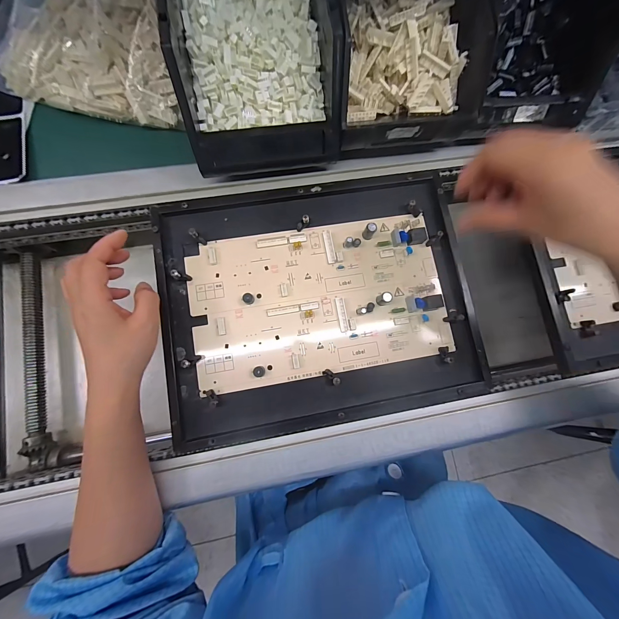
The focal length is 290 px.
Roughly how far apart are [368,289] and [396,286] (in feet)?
0.113

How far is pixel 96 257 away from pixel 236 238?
0.139 meters

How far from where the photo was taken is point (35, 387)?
369mm

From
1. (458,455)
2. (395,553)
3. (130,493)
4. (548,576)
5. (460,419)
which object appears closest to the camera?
(548,576)

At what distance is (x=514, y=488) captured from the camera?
3.218 feet

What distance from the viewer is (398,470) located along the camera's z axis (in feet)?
1.274

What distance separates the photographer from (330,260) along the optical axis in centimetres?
33.9

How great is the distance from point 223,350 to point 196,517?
0.915 metres

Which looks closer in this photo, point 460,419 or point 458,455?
point 460,419

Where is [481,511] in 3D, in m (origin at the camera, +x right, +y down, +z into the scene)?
(0.145, 0.170, 0.240)

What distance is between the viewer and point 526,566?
0.622 feet

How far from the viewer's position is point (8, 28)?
31.7cm

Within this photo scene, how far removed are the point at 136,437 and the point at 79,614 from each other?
117 mm

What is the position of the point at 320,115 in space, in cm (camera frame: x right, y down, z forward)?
(1.2, -20.8, 30.6)

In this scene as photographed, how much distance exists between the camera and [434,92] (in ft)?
1.025

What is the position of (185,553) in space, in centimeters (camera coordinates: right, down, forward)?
(-11.3, 22.2, 26.0)

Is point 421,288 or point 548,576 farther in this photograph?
point 421,288

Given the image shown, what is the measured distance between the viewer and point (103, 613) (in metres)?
0.212

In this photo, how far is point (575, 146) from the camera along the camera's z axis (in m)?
0.184

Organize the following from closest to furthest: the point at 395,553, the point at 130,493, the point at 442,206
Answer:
the point at 395,553 < the point at 130,493 < the point at 442,206

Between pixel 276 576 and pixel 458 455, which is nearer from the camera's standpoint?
pixel 276 576

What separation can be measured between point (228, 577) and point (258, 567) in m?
0.031

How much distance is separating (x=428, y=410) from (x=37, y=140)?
537mm
